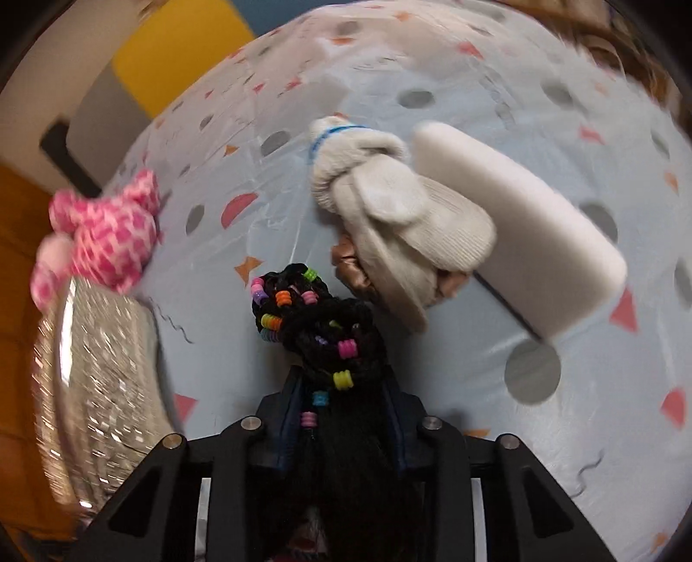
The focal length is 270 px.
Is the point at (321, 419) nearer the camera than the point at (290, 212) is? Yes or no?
yes
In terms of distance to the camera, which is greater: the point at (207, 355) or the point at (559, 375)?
The point at (207, 355), by depth.
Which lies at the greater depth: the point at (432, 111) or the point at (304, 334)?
The point at (432, 111) is farther.
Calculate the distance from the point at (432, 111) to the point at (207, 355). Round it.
Best guess: 24cm.
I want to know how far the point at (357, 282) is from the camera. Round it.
It's 13cm away.
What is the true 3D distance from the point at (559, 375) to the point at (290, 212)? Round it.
Best guess: 18cm.
